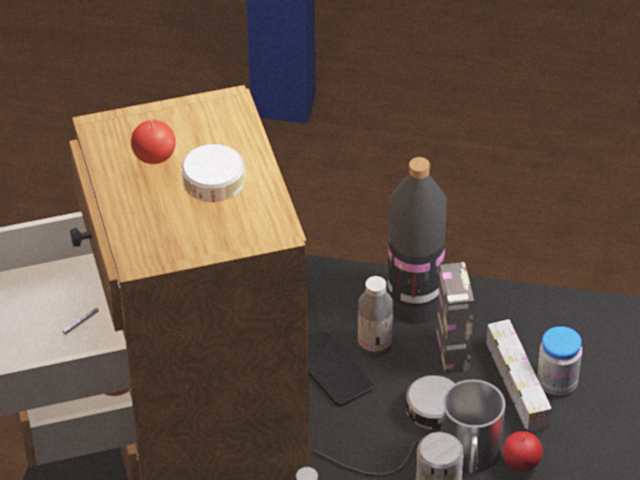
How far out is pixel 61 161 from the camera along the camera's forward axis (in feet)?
16.22

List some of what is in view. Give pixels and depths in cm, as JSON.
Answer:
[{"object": "bottle", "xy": [416, 244], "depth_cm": 332.9}, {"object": "can", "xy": [427, 401], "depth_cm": 330.1}]

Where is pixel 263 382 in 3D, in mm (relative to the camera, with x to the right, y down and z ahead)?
(-80, 201, 3054)

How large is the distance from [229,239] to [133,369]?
235 millimetres

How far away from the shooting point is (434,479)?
3.12 metres

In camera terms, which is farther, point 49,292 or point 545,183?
point 545,183

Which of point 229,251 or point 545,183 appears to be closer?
point 229,251

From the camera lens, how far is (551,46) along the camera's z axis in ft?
17.10

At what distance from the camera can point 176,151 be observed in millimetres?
3008

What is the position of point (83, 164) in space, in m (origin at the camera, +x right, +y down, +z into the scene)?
(-0.330, -0.105, 3.018)

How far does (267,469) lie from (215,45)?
2191 mm

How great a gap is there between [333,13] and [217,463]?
7.652 feet

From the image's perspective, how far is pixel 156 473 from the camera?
3131 millimetres

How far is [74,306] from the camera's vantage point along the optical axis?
3133 millimetres

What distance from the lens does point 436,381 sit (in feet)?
10.92

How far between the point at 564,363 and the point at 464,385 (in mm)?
168

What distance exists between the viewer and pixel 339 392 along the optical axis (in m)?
3.35

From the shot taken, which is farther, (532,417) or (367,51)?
(367,51)
